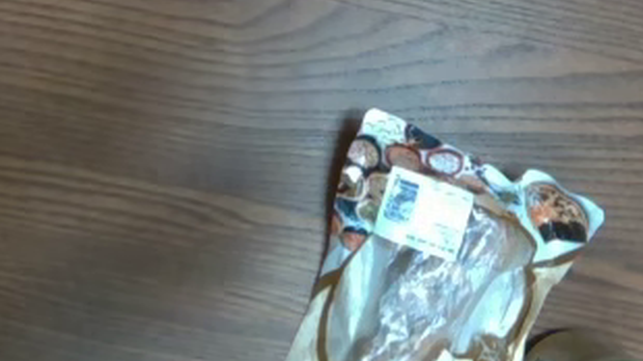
What's the camera depth reading for the white barcode label near (x=422, y=223)? I need it in m.

0.368

Would you say the white barcode label near (x=422, y=223) is wider than 0.08 m? Return a boolean.

False

